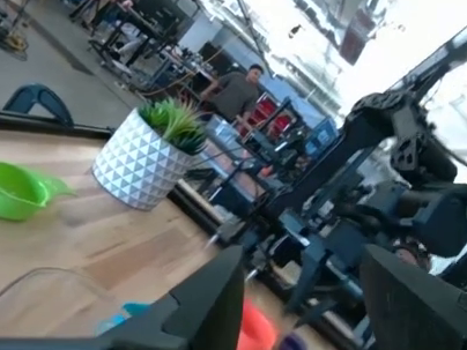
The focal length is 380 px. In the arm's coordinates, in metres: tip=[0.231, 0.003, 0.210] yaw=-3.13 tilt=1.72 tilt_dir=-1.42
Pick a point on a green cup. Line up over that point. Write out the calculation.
Green cup: at (17, 185)
Going straight down, the gripper lands: below the image
Gap right in the image ≈ -0.210 m
Gap up in the image ≈ 0.304 m
Image right, in the arm's axes = (cos(yaw), sin(yaw)) = (cos(-3.13), sin(-3.13)) = (-1.000, -0.012)
Image up, in the arm's axes = (-sin(yaw), cos(yaw)) = (0.012, -1.000)
Move = gap right * image right + gap up * image up = -0.210 * (-1.000, -0.012) + 0.304 * (0.012, -1.000) = (0.214, -0.301) m
New position = tip + move = (0.231, 0.003) + (0.214, -0.301) = (0.445, -0.298) m
Length of the move = sqrt(0.214^2 + (-0.301)^2) = 0.369 m
Lined up already (within 0.02 m)? 0.369 >= 0.02, so no
